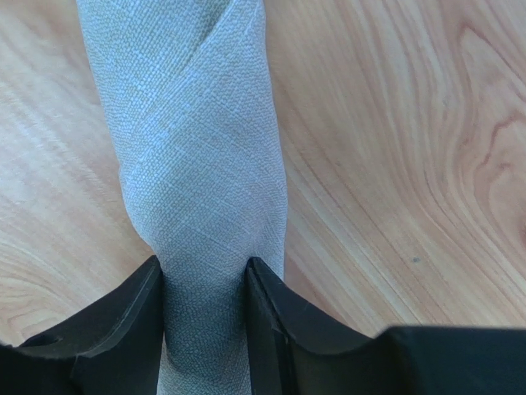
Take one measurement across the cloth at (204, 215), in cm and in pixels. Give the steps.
Actual size ≈ 5.3 cm
Edge pixels: (133, 225), (286, 205)
Apparent size = √((286 − 133)² + (225 − 205)²) = 154 px
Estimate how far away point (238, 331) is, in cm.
13.1
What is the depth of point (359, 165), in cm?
15.3
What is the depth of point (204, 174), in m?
0.113
